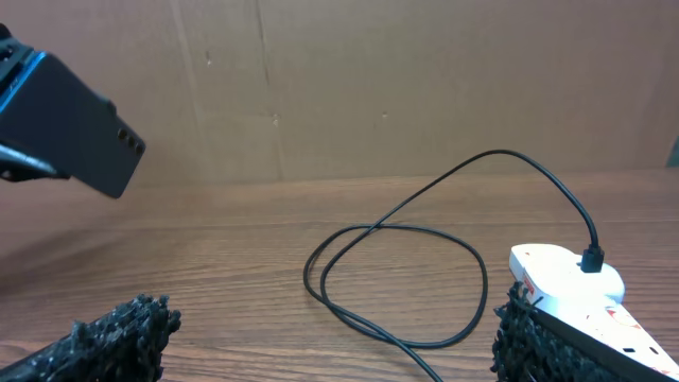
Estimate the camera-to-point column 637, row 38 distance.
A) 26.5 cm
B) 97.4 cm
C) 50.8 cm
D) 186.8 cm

C

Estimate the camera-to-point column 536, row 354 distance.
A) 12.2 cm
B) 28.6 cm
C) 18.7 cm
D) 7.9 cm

D

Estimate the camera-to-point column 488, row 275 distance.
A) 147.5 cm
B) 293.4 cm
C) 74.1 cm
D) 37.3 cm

D

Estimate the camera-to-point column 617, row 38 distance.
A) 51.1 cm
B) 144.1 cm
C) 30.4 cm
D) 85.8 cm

A

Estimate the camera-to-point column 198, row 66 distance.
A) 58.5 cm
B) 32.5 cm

A

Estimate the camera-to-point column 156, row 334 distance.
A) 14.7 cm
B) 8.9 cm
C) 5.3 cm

B

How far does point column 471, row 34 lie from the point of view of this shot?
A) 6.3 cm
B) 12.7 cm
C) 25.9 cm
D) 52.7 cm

D

